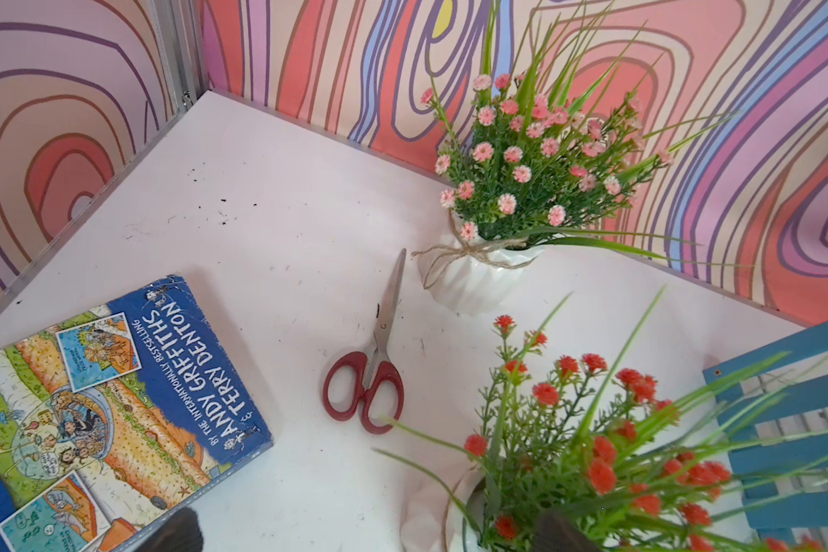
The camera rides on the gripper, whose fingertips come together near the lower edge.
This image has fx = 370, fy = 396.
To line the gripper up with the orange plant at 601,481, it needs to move 7.7 centimetres right.
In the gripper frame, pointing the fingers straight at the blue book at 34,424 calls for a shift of 18.9 centimetres left and 5.6 centimetres down.
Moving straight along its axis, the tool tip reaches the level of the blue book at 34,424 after 10.1 centimetres.
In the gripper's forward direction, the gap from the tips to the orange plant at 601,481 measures 2.0 centimetres.
